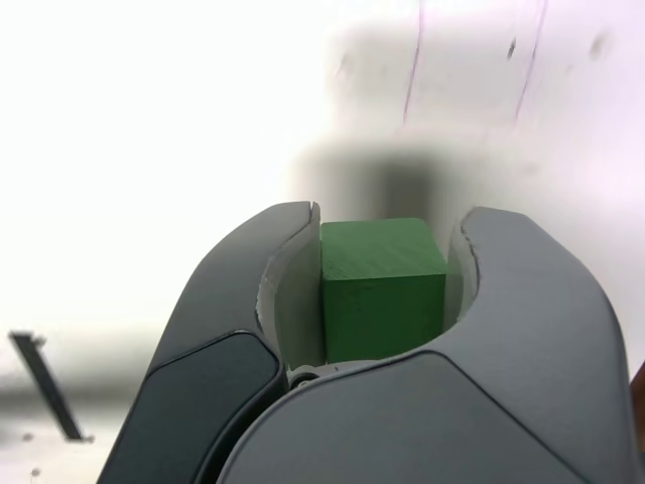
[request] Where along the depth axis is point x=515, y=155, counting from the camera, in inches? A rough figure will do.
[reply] 9in
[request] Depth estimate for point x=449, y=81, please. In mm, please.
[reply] 213mm
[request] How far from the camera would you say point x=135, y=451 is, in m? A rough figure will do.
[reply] 0.06m
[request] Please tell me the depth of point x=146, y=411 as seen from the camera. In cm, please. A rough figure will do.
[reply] 6cm
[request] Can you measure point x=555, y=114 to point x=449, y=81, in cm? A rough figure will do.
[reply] 6cm
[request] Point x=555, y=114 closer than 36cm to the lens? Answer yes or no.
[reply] yes
